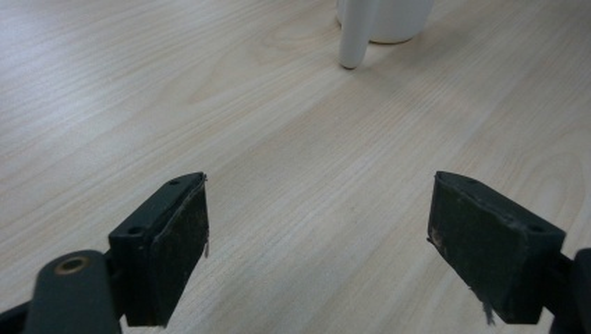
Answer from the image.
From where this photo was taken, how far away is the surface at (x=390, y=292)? 12.5 centimetres
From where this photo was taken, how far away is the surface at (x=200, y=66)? 20.4 centimetres
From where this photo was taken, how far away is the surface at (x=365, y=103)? 19.1 centimetres
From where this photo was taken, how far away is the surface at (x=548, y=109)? 19.7 centimetres
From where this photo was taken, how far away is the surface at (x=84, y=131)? 16.7 centimetres
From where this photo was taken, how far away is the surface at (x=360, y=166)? 16.2 centimetres
